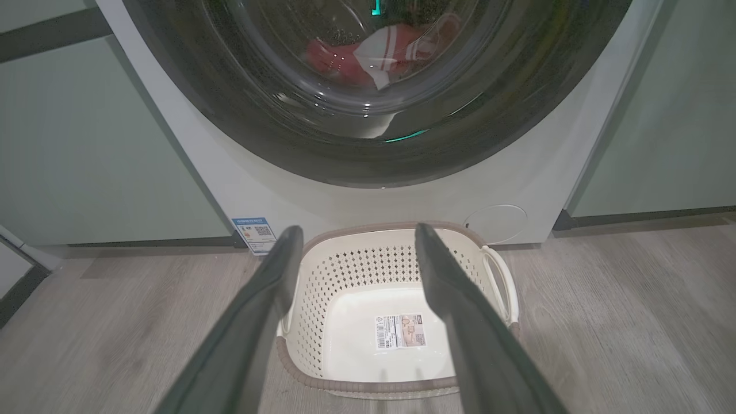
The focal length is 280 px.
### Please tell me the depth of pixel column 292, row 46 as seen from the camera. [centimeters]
about 41.3 centimeters

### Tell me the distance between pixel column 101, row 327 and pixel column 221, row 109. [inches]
about 24.1 inches

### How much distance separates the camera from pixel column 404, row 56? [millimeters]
about 421 millimeters

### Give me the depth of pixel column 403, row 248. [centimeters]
about 51.4 centimeters

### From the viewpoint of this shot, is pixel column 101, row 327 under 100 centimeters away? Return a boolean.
true

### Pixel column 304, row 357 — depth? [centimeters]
about 41.9 centimeters

